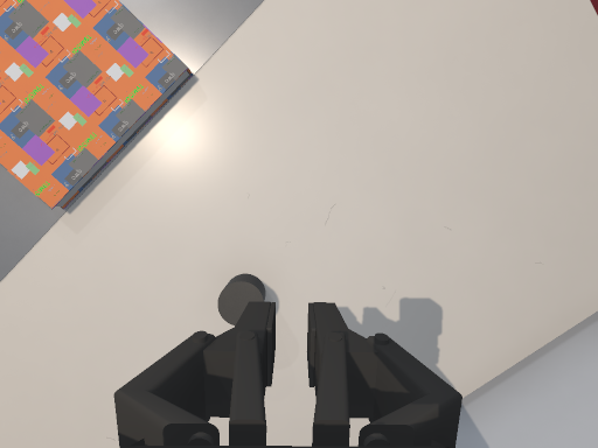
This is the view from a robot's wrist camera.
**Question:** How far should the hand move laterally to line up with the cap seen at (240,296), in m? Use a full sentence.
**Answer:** I need to move sideways to line up with the cap seen at (240,296), and the move is 0.044 m to the left.

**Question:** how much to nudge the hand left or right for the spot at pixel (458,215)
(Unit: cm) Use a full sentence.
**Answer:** The side-to-side move that centers the gripper on the spot at pixel (458,215) is 16.1 cm to the right.

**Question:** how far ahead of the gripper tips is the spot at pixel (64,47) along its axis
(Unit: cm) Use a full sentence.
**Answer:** The along-axis distance from the fingertips to the spot at pixel (64,47) works out to 14.6 cm.

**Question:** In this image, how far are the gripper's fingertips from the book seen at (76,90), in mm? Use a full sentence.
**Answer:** Measured from the fingertips, the book seen at (76,90) is 266 mm away.

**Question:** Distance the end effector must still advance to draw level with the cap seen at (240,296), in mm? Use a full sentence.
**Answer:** Ignoring sideways offset, the cap seen at (240,296) is ahead of the fingertips along the tool axis by 108 mm.

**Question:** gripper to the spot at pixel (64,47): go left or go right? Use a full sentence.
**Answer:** In this image, the spot at pixel (64,47) sits on the gripper's left.

